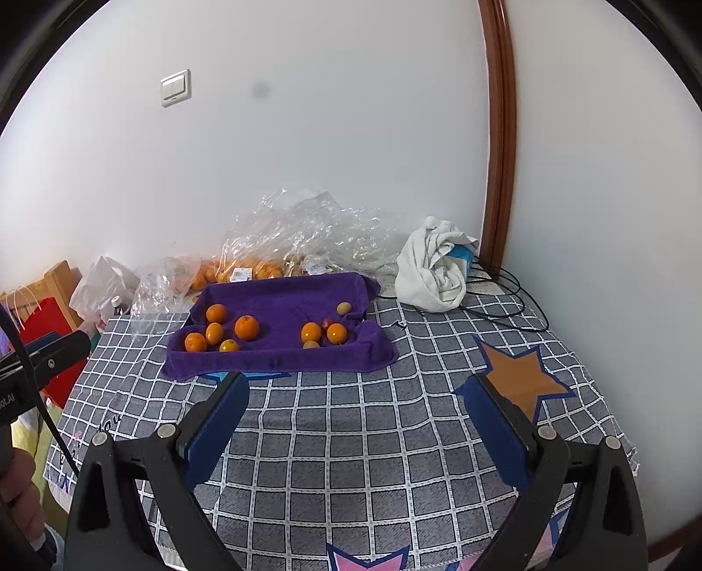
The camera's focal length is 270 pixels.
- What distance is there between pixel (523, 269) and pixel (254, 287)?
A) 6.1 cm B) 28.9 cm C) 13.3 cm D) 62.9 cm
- D) 62.9 cm
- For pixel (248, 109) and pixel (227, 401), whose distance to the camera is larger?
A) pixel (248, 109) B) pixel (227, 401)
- A) pixel (248, 109)
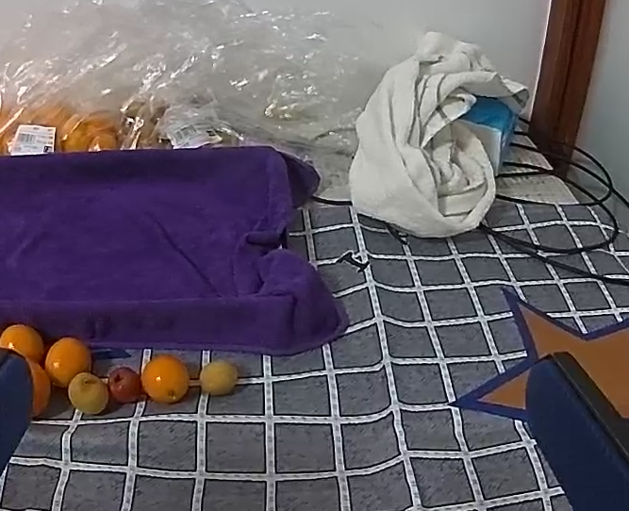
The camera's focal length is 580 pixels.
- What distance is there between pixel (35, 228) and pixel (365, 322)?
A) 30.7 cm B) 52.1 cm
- A) 30.7 cm
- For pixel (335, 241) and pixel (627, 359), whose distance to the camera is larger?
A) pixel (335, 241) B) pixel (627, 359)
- A) pixel (335, 241)
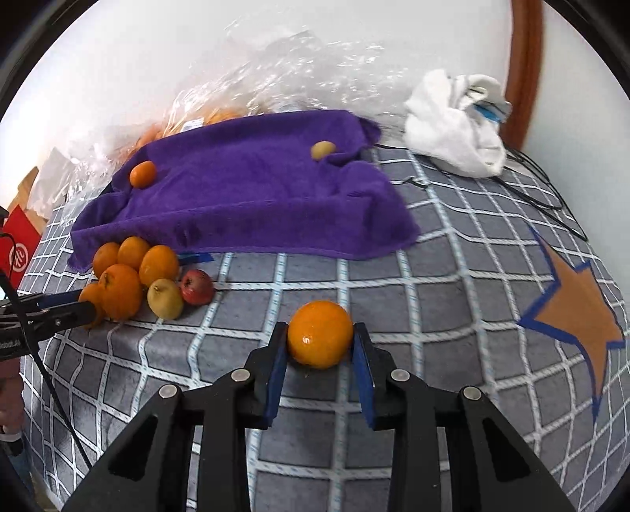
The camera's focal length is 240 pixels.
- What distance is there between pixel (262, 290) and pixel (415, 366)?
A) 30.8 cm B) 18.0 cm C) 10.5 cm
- C) 10.5 cm
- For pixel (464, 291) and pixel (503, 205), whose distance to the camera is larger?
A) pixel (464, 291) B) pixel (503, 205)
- B) pixel (503, 205)
